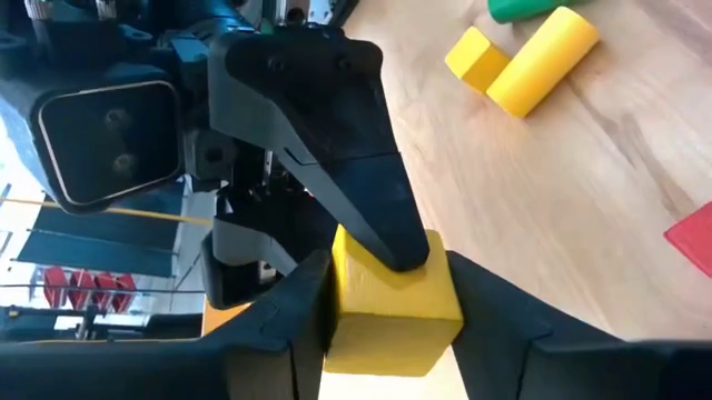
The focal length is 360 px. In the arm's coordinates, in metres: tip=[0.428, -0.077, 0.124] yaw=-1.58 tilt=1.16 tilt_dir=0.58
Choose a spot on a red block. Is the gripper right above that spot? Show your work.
Red block: at (688, 235)
Going straight down, the gripper lands at: (586, 320)
Error right in the image ≈ 0.055 m
Error up in the image ≈ 0.018 m
Image right, in the arm's axes = (cos(yaw), sin(yaw)) = (cos(-1.58), sin(-1.58)) = (-0.009, -1.000)
Image up, in the arm's axes = (-sin(yaw), cos(yaw)) = (1.000, -0.009)
Move = error right * image right + error up * image up = 0.055 * (-0.009, -1.000) + 0.018 * (1.000, -0.009) = (0.018, -0.055) m
Goal = tip + move = (0.428, -0.077) + (0.018, -0.055) = (0.446, -0.132) m
Distance to move = sqrt(0.018^2 + (-0.055)^2) = 0.058 m
Lined up (within 0.02 m)? 0.058 >= 0.02, so no
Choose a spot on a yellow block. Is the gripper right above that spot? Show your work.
Yellow block: at (398, 320)
Going straight down, the gripper lands at: (586, 320)
Error right in the image ≈ 0.015 m, ignoring height (the point only appears left of the landing spot because of the viewpoint)
Error up in the image ≈ -0.021 m
Image right, in the arm's axes = (cos(yaw), sin(yaw)) = (cos(-1.58), sin(-1.58)) = (-0.009, -1.000)
Image up, in the arm's axes = (-sin(yaw), cos(yaw)) = (1.000, -0.009)
Move = error right * image right + error up * image up = 0.015 * (-0.009, -1.000) + (-0.021) * (1.000, -0.009) = (-0.021, -0.015) m
Goal = tip + move = (0.428, -0.077) + (-0.021, -0.015) = (0.407, -0.092) m
Distance to move = sqrt((-0.021)^2 + (-0.015)^2) = 0.026 m
Lined up (within 0.02 m)? 0.026 >= 0.02, so no
